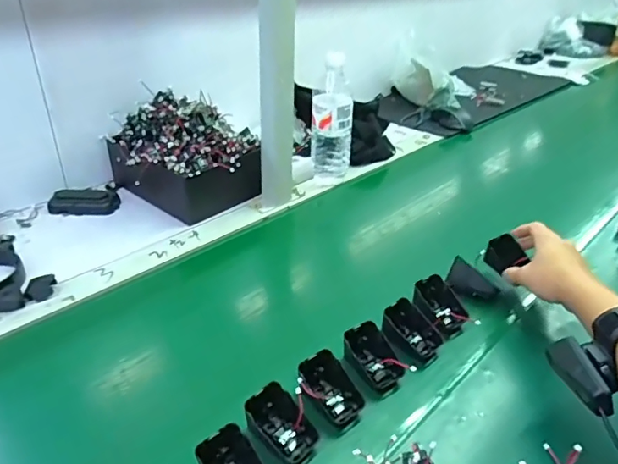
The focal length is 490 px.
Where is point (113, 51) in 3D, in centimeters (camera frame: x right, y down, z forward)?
(-31.8, -29.4, 79.5)

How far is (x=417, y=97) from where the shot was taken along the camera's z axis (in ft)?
4.400

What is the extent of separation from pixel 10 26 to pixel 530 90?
4.568ft

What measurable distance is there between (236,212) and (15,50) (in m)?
0.398

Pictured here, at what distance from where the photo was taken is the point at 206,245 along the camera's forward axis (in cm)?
74.5

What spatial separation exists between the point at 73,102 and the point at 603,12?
7.847 feet

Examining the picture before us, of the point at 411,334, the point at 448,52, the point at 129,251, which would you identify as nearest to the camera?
the point at 411,334

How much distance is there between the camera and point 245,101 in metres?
0.898

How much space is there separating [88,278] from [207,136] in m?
0.287

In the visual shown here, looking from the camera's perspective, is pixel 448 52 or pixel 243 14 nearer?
pixel 243 14

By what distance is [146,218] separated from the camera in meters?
0.802

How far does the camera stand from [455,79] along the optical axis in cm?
158.6

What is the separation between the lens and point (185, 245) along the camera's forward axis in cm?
72.8

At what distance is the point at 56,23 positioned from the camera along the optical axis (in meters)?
0.730

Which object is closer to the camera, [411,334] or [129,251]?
[411,334]

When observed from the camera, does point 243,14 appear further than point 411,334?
Yes

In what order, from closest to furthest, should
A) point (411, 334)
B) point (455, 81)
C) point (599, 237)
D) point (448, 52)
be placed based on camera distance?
point (411, 334)
point (599, 237)
point (455, 81)
point (448, 52)

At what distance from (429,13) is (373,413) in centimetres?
157.1

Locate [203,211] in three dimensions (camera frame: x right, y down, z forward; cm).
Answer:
(-16.1, -3.2, 74.7)

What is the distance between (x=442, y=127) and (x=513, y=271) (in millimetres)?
676

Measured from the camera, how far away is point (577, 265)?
1.688 feet

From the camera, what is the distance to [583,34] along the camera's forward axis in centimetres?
211.9

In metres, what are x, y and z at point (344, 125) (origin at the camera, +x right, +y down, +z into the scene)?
(0.063, -0.185, 0.849)
